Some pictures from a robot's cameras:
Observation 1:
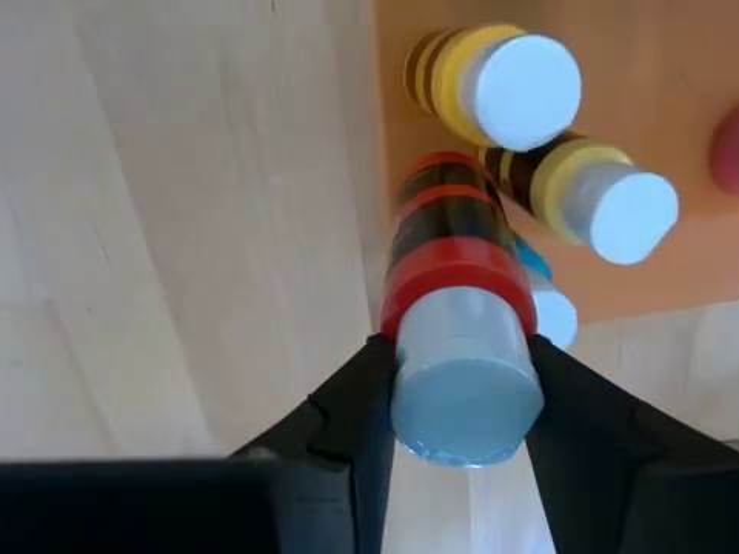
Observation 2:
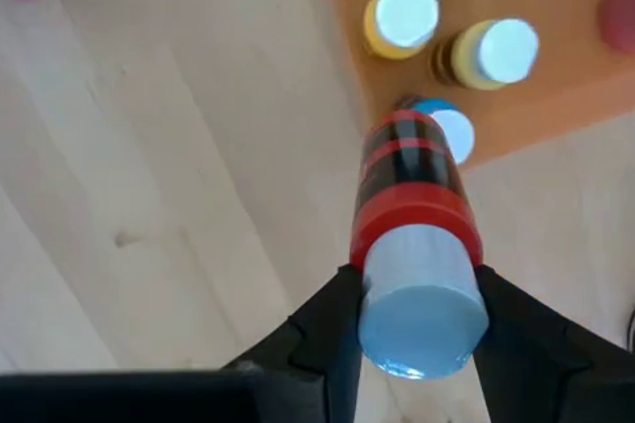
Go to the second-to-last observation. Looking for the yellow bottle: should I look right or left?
right
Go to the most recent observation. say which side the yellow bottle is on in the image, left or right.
right
